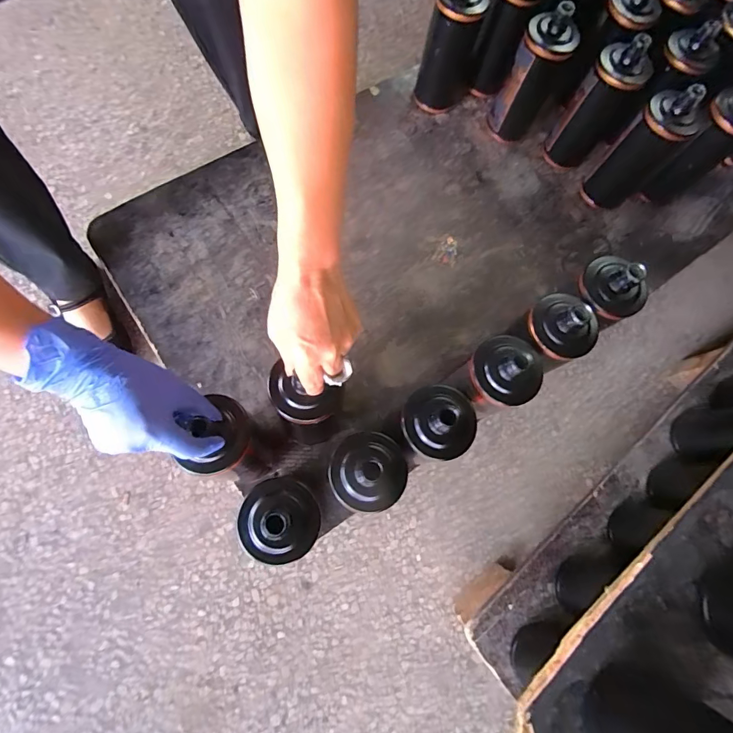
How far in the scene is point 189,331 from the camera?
23.00 inches

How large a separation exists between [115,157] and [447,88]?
650mm

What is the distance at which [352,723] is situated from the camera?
585 mm

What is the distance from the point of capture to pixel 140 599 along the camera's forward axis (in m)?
0.600

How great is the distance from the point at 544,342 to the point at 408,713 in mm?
582

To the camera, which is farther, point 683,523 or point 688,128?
point 688,128

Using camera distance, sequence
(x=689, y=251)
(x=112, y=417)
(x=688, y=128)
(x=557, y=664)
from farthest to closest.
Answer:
(x=689, y=251)
(x=688, y=128)
(x=557, y=664)
(x=112, y=417)

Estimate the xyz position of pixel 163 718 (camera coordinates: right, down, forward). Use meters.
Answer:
(-0.295, 0.510, 0.573)

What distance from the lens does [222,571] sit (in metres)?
0.616

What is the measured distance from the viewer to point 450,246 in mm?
656

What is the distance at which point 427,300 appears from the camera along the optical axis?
24.63 inches

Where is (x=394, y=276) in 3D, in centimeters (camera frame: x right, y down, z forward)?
(4.4, -14.4, 62.7)

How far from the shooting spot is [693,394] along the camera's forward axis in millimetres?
626

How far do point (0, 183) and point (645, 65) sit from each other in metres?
0.856

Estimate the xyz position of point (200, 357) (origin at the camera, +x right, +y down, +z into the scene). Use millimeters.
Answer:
(-244, -14, 576)

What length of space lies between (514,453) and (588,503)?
13.9cm

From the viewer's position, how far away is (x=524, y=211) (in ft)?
2.273

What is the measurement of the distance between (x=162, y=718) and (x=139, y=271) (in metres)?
0.658

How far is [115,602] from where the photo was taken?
0.598 meters

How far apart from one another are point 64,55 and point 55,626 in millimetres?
1072

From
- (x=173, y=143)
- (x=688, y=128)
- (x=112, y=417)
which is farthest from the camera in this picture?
(x=173, y=143)

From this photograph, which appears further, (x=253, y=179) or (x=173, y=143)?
(x=173, y=143)

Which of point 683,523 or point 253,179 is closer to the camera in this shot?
point 683,523
